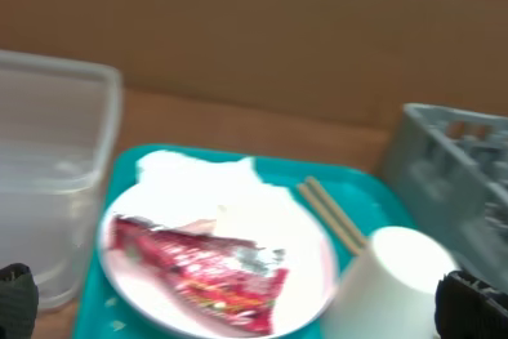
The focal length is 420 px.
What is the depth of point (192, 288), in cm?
28.3
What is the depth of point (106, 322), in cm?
26.7
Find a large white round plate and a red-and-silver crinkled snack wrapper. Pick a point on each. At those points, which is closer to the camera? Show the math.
Large white round plate: pixel (307, 291), depth ≈ 32.3 cm
Red-and-silver crinkled snack wrapper: pixel (224, 273), depth ≈ 29.2 cm
Compare the depths: 29.2 < 32.3
Answer: red-and-silver crinkled snack wrapper
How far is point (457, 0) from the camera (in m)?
0.584
